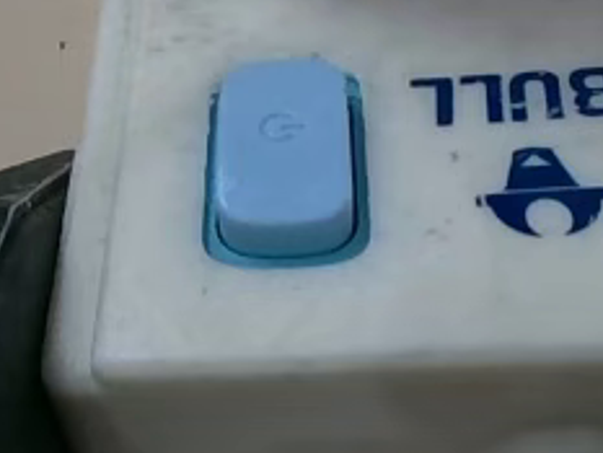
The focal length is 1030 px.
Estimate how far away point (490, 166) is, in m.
0.080
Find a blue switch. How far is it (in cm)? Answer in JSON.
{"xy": [283, 138], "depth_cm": 7.9}
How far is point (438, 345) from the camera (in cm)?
7.0
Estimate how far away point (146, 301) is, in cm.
7.3
